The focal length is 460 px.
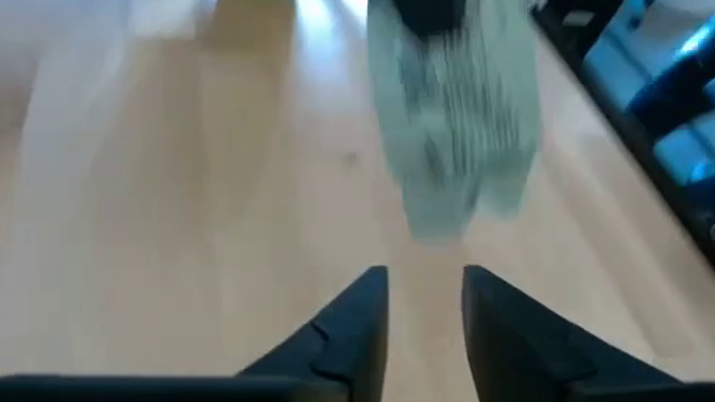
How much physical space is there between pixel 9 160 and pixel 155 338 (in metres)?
0.134

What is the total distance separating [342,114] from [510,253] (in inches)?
5.92

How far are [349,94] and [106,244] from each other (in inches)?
7.56

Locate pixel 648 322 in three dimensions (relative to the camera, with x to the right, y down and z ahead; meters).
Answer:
(0.181, 0.076, 0.274)

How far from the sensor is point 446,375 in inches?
9.05

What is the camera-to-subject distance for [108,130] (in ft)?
0.926

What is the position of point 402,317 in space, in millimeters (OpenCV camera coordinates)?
(24, 62, 244)

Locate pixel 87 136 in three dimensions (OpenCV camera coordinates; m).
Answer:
(-0.157, -0.038, 0.276)

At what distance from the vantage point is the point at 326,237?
0.875 ft

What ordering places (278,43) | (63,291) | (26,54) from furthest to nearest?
1. (278,43)
2. (26,54)
3. (63,291)

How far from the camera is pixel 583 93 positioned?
418 millimetres

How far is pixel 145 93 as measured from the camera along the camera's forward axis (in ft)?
1.004

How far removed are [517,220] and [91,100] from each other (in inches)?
11.11

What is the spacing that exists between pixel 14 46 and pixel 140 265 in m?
0.188

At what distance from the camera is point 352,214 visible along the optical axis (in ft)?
0.917

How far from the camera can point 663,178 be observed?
357mm

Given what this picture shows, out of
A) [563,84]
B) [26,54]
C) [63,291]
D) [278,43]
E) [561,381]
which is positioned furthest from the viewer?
[563,84]

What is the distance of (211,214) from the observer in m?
0.260

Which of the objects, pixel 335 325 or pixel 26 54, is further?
pixel 26 54

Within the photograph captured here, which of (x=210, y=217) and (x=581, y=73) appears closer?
(x=210, y=217)

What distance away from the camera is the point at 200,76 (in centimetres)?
32.6

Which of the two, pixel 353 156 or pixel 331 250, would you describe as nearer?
pixel 331 250

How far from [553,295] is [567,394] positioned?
0.764 ft
